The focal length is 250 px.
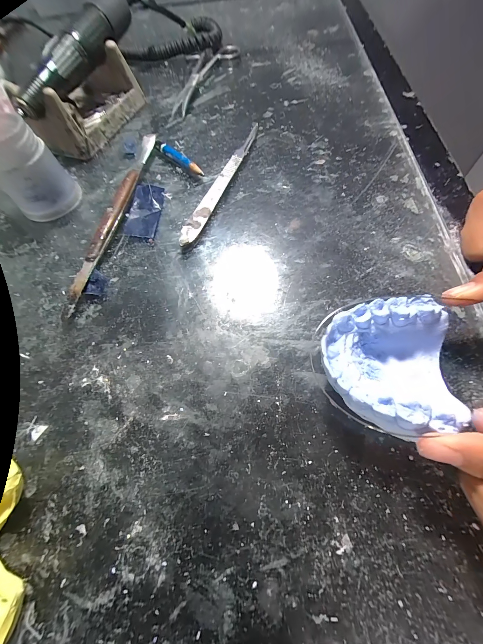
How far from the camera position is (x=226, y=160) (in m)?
0.208

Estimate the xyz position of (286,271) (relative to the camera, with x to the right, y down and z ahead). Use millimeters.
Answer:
(28, -31, 158)

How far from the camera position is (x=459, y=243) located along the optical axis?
16.0 cm

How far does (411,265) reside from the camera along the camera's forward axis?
0.155 meters

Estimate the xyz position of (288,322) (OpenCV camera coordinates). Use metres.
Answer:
(0.027, 0.000, 0.144)

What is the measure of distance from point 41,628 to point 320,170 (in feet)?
0.930

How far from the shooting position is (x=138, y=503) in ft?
0.356

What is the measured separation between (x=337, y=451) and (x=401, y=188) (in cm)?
18.2

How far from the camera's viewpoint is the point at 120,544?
0.103m

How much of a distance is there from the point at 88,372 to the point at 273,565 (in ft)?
0.398

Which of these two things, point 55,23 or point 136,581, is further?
point 55,23

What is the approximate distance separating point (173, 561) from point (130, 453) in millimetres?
45

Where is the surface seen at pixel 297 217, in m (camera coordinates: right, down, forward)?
(0.039, -0.073, 0.177)

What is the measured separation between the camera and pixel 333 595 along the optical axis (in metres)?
0.093

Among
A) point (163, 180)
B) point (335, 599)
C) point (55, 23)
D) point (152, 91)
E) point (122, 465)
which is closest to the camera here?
point (335, 599)

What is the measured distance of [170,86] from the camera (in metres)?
0.275

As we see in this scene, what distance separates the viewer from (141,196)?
188mm

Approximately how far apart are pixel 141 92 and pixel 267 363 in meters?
0.297

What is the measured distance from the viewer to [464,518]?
0.100 m

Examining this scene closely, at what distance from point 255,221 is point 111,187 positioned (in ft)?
0.396

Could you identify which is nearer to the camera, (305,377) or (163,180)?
(305,377)

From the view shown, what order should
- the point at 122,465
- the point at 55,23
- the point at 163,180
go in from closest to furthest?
the point at 122,465 < the point at 163,180 < the point at 55,23

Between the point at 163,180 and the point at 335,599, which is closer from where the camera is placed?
the point at 335,599
